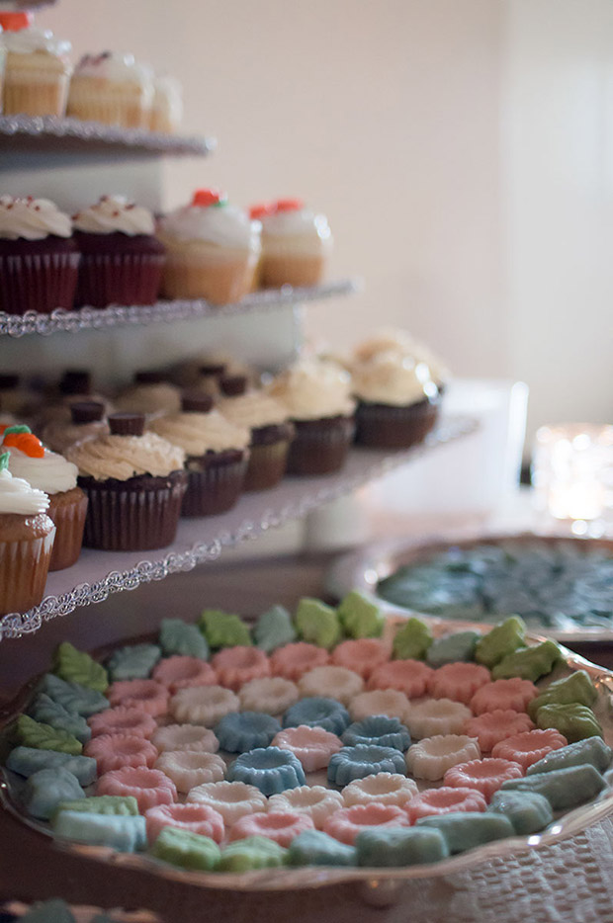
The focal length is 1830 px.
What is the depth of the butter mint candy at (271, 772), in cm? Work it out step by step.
Endpoints: (226, 775), (305, 775)
Real size ≈ 4.3 cm
Size in pixels = 305 - 226 = 79 px
Depth = focal length · real size / size in pixels = 1830 · 4.3 / 79 = 99.6 cm
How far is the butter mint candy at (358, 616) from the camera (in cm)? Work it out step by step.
Endpoints: (338, 616), (383, 616)
Real size ≈ 2.9 cm
Size in pixels = 383 - 338 = 45 px
Depth = focal length · real size / size in pixels = 1830 · 2.9 / 45 = 117.9 cm
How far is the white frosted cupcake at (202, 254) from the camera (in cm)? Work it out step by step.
Endpoints: (208, 189), (208, 304)
Real size ≈ 7.5 cm
Size in pixels = 304 - 189 = 115 px
Depth = focal length · real size / size in pixels = 1830 · 7.5 / 115 = 119.3 cm
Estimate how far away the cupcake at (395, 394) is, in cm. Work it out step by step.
Endpoints: (395, 350), (395, 452)
Real size ≈ 7.6 cm
Size in pixels = 452 - 350 = 102 px
Depth = focal length · real size / size in pixels = 1830 · 7.6 / 102 = 136.4 cm
